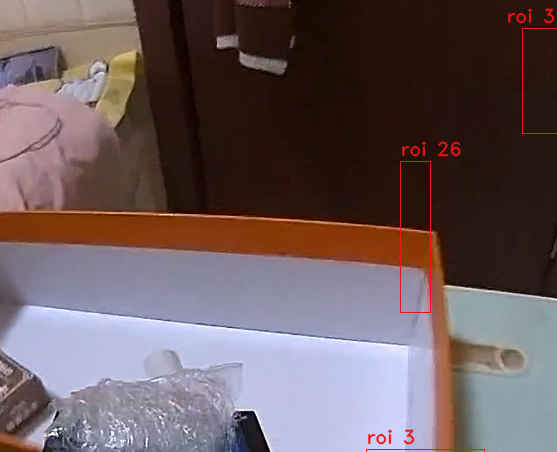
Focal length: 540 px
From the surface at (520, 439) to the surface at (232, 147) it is 29.3 inches.
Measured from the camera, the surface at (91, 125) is 27.9 inches away.
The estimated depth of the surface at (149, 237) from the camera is 9.5 inches.
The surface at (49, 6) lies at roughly 30.8 inches from the camera.
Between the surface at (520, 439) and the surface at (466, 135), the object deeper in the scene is the surface at (466, 135).
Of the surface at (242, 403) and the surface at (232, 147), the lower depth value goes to the surface at (242, 403).
